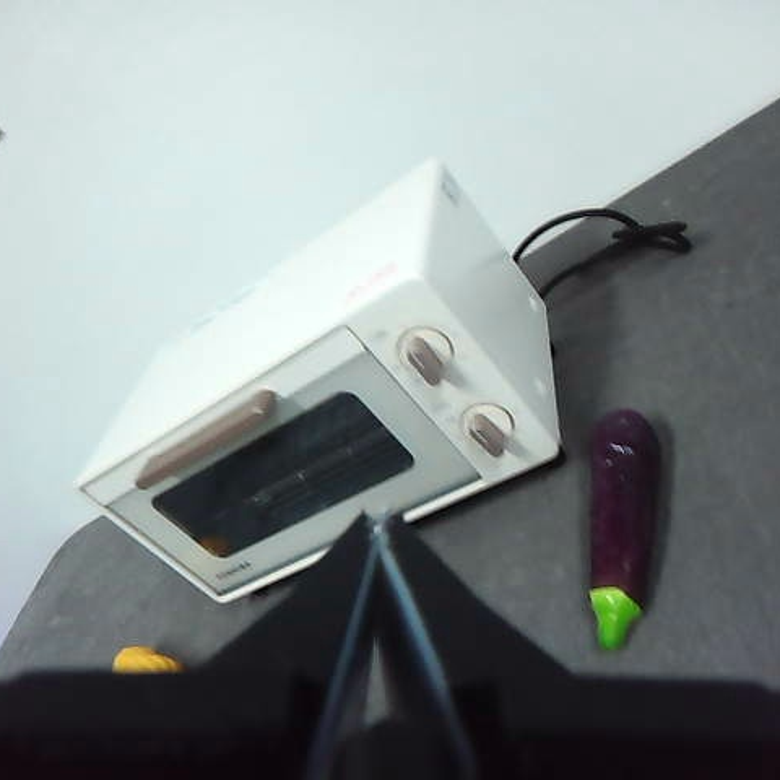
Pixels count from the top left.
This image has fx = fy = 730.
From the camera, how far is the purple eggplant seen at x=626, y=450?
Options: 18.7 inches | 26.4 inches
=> 18.7 inches
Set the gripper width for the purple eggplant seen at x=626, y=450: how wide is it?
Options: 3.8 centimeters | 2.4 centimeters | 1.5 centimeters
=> 3.8 centimeters
